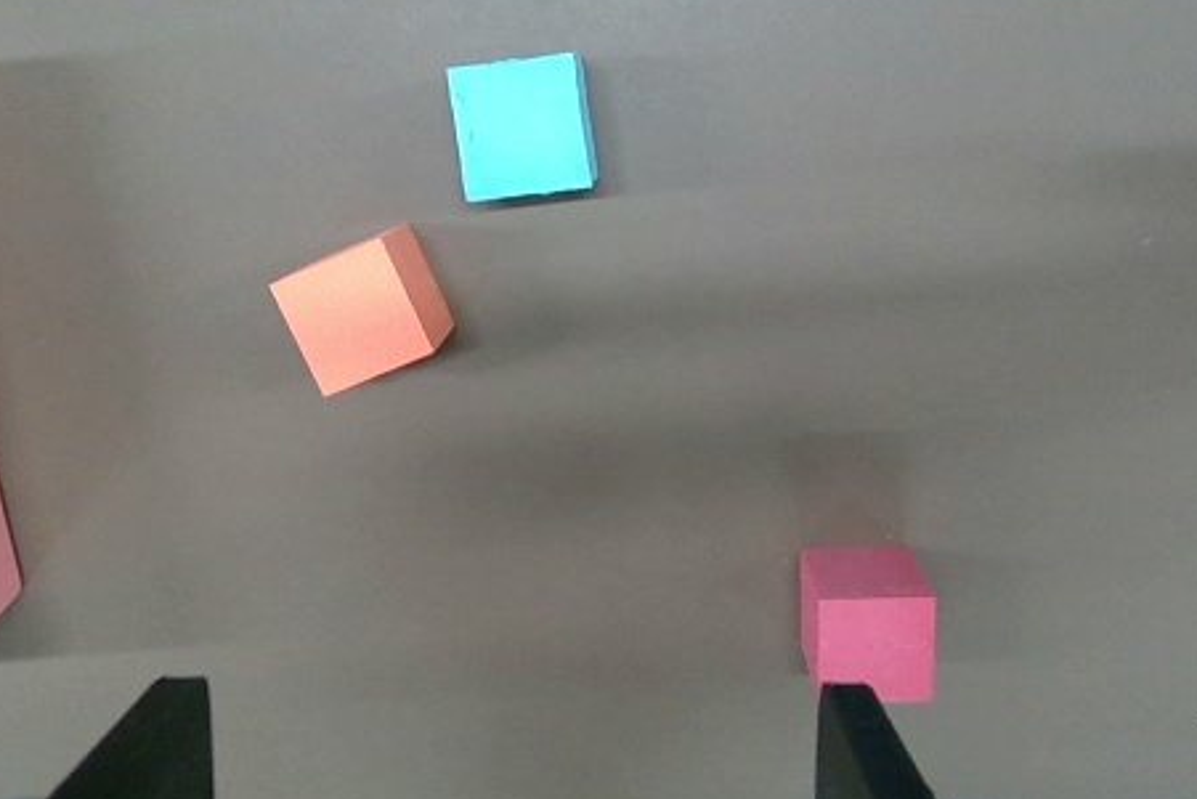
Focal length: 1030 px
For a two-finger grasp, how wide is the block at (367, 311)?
7.2cm

